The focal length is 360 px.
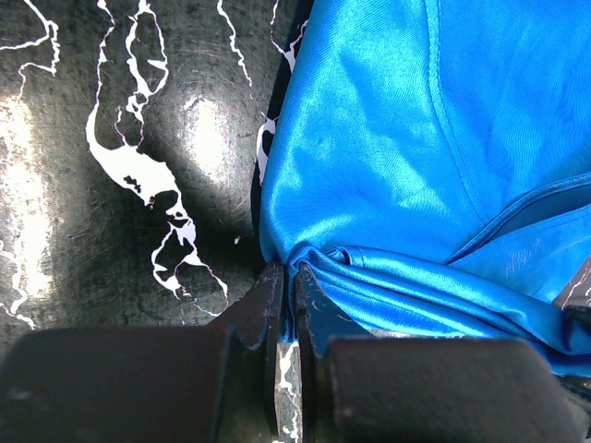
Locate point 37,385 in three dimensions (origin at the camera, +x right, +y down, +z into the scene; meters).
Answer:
(-0.022, 0.014, 0.030)

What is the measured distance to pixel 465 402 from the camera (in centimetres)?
3.0

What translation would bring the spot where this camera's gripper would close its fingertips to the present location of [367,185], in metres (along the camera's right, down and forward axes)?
(0.033, -0.037, 0.007)

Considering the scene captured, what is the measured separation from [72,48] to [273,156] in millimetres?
68

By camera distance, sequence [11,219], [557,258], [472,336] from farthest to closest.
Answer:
[557,258] → [472,336] → [11,219]

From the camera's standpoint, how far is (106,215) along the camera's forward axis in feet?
0.39

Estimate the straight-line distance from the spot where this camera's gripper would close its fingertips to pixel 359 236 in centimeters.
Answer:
3.5

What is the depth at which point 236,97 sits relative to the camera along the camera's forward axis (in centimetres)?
12.4

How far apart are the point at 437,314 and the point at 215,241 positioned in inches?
4.84

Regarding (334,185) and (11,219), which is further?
(334,185)

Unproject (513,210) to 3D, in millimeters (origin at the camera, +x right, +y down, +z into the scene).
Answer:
(125, -8, 206)

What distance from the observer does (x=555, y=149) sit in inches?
8.14

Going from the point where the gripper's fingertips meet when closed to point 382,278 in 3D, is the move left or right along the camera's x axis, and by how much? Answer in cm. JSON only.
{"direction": "right", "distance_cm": 4.2}

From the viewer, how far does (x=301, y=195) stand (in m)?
0.14

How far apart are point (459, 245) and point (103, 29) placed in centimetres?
18.6

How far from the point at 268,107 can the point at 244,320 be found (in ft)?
0.26

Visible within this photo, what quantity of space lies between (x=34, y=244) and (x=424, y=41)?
159 mm

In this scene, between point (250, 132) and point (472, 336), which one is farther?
point (472, 336)

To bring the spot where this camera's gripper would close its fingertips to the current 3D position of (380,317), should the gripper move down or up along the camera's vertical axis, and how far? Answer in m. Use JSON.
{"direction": "down", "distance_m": 0.026}

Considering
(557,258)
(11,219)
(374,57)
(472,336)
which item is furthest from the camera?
(557,258)

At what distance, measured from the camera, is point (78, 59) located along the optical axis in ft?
0.33

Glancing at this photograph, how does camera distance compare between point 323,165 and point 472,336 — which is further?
point 472,336

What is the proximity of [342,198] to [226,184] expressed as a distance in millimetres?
49

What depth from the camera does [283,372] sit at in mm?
176

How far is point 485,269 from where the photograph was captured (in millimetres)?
209

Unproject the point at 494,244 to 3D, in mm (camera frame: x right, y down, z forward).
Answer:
(113, 11, 205)

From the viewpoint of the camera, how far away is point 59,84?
102 mm
